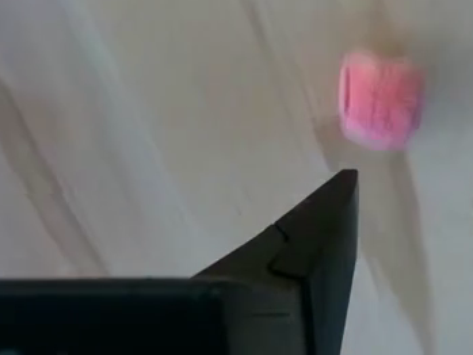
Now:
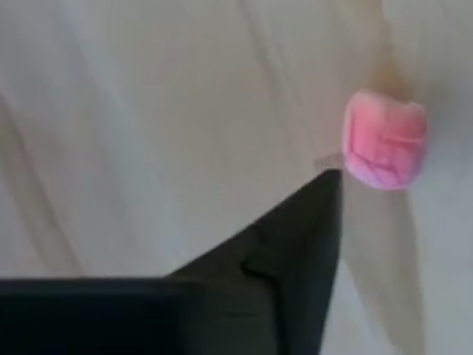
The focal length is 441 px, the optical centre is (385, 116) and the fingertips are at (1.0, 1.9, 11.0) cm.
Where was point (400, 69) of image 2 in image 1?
[394, 29]
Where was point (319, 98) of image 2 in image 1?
[312, 58]
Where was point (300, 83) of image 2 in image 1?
[292, 43]
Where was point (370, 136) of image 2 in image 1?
[365, 92]
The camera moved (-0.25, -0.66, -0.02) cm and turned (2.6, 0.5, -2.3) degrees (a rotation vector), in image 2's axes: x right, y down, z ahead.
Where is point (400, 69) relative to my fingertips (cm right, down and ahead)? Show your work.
Same point in image 1: (394, 29)
Lens distortion: small
Corrected for the turn = (394, 29) rotated by (-2.6, -0.5, 2.3) degrees = (393, 50)
Parallax in y = 50 - 69 = -19 px
Pixels from centre = 50 - 116 = -66 px
Depth = (focal length * move down - pixels from centre * move ahead) / parallax = (441 * (-0.66) - (-66) * (-0.02)) / (-19) = (-291.06 - 1.32) / (-19) = -292.38 / (-19) = 15.4 cm
Right of the camera = (x - centre x) * depth / focal length = (400 - 385) * 15.4 / 441 = 0.5 cm
Down from the camera = (y - centre y) * depth / focal length = (69 - 116) * 15.4 / 441 = -1.6 cm
Offset = (right, down, depth) - fingertips = (0.5, -1.6, 15.4) - (1.0, 1.9, 11.0) = (-0.5, -3.5, 4.4) cm
Between the fingers? no
